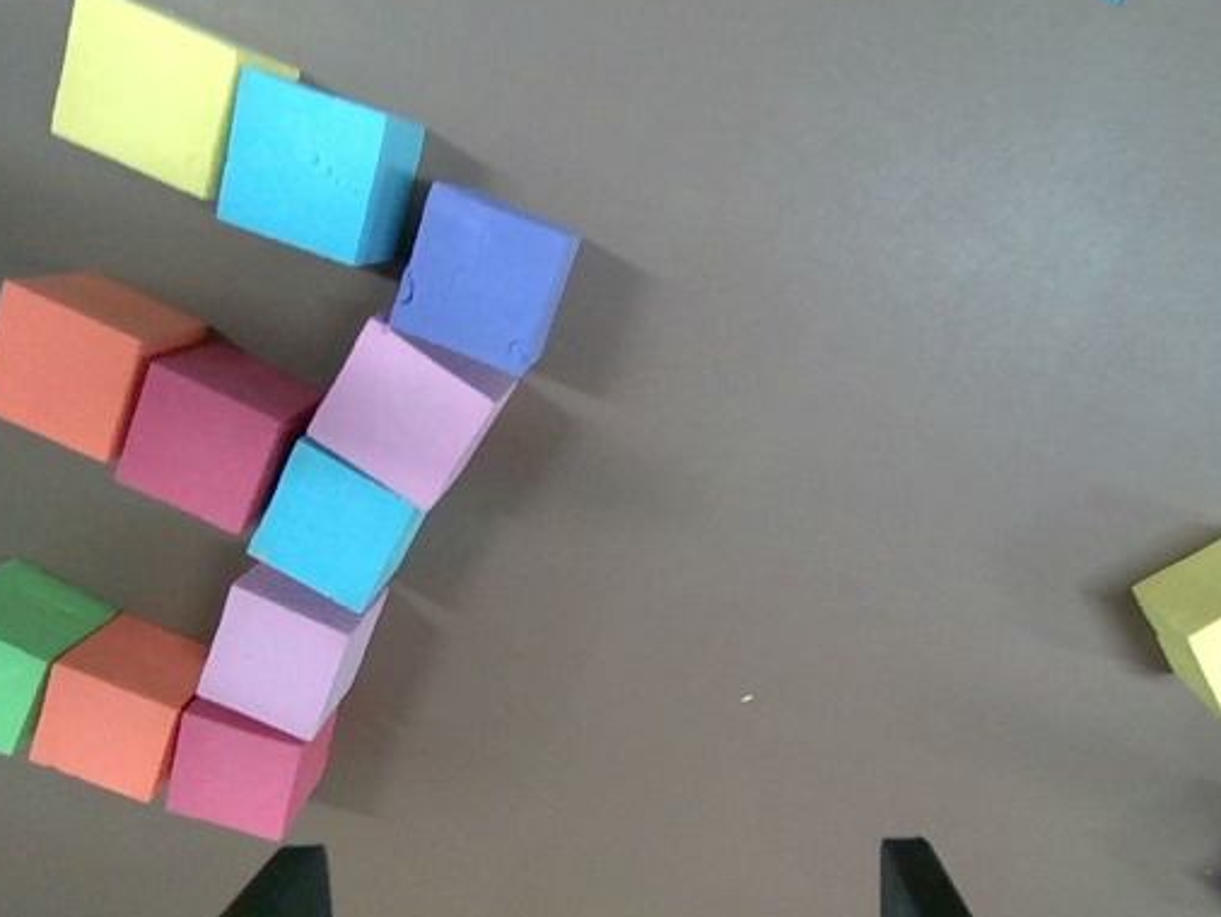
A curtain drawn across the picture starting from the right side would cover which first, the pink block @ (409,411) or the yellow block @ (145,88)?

the pink block

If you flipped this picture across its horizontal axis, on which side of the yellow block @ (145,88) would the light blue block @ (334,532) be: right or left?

right

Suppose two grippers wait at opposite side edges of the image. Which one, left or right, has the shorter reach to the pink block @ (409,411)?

left

